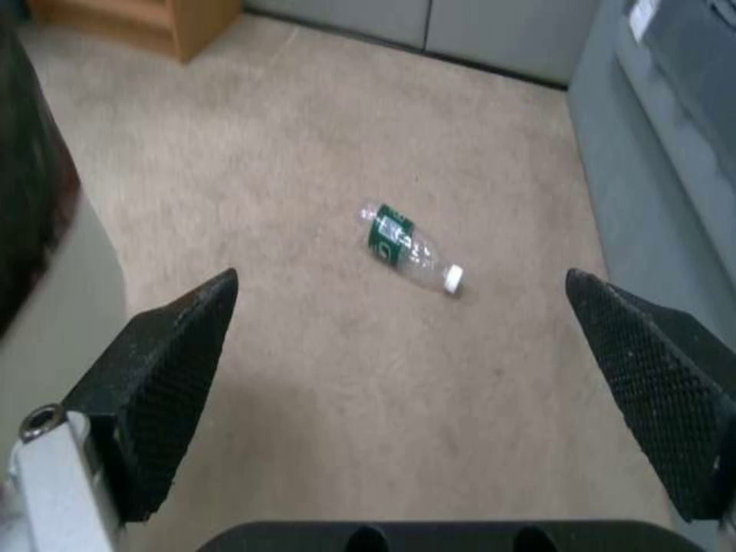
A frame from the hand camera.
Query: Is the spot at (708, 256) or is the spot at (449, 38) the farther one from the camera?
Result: spot at (449, 38)
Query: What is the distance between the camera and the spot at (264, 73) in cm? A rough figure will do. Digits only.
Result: 98
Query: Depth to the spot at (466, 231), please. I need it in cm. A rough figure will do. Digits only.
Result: 71
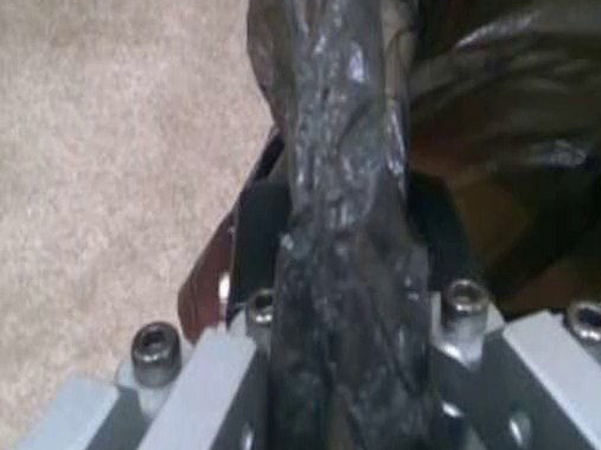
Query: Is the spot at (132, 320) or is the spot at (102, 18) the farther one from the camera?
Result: spot at (102, 18)
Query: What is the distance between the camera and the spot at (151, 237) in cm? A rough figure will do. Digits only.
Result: 67
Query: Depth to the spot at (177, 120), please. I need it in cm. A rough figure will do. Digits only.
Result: 77
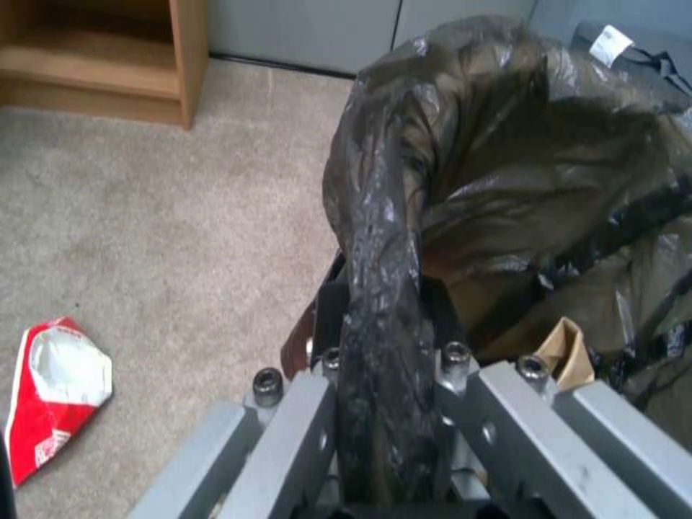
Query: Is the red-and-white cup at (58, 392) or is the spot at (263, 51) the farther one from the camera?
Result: spot at (263, 51)
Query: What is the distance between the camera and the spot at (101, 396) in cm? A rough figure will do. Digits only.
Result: 50
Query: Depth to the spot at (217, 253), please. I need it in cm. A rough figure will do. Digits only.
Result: 69
